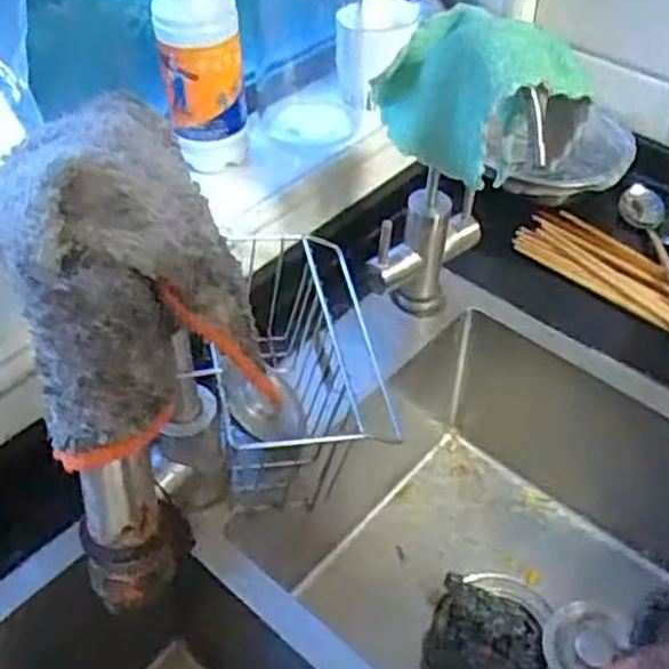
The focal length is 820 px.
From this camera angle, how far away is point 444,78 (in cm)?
49.6

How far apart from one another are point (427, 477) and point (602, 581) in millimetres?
185

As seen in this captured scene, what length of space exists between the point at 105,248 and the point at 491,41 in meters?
0.30

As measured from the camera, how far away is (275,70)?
29.88 inches

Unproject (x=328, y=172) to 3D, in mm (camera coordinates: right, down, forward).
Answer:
(-6, -143, 719)

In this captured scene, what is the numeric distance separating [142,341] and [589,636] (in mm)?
572

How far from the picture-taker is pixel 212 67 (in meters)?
0.65

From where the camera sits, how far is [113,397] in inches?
10.07

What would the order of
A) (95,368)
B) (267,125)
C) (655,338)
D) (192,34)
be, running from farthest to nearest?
(267,125) > (655,338) > (192,34) > (95,368)

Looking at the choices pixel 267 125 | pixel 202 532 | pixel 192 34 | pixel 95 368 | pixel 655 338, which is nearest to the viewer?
pixel 95 368

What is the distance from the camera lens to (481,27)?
1.554ft

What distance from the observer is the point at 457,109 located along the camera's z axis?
497mm

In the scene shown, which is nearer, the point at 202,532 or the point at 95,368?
the point at 95,368

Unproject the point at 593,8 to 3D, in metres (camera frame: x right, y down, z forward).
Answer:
(0.349, -0.440, 1.086)

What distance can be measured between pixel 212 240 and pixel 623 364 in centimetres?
49.5

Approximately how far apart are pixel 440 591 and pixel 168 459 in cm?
31.1

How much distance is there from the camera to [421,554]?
774 mm

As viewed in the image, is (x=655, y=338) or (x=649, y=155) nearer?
(x=655, y=338)

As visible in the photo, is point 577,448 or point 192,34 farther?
point 577,448

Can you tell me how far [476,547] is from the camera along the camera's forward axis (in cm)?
77.9

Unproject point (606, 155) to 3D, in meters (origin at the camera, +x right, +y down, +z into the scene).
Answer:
(0.271, -0.178, 0.808)

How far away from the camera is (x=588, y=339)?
717mm

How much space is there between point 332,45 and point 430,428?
395 millimetres
